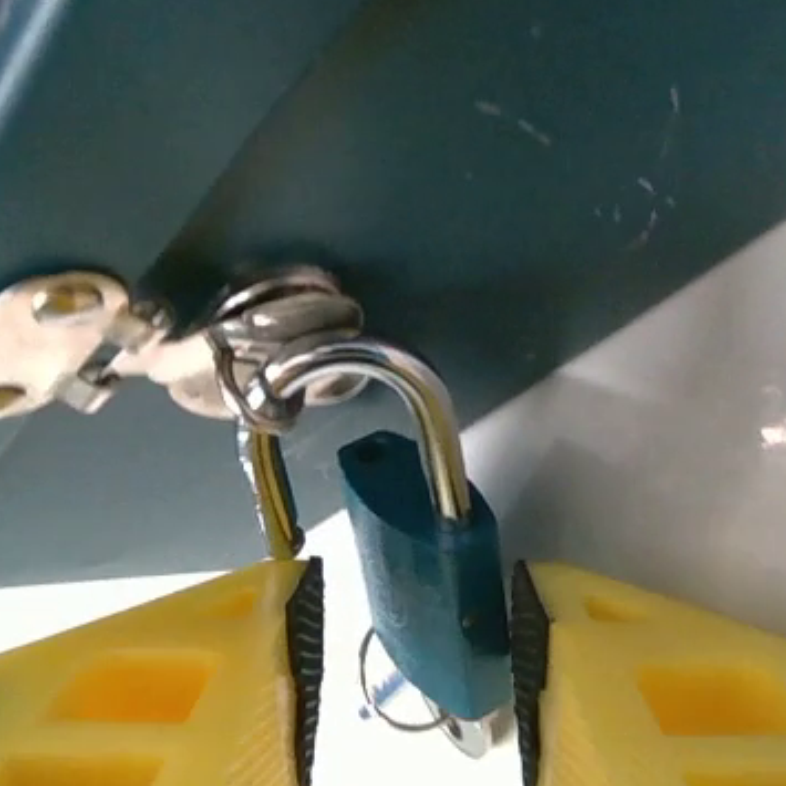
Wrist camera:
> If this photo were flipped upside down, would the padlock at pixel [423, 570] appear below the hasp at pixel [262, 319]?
no
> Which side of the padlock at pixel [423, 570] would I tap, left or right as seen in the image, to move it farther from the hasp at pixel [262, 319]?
left
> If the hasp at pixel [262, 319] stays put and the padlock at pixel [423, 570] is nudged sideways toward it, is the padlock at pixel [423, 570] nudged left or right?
left
